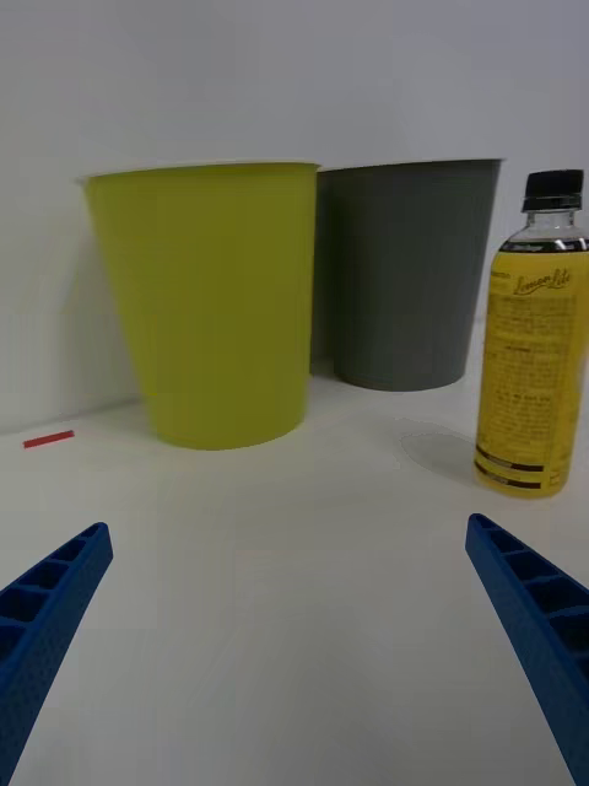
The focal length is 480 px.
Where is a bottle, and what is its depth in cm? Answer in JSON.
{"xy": [536, 315], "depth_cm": 28.6}
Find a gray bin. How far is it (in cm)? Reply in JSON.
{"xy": [405, 265], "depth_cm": 47.6}
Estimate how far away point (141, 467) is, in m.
0.41
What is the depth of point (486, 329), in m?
0.32
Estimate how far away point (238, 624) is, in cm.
24.5
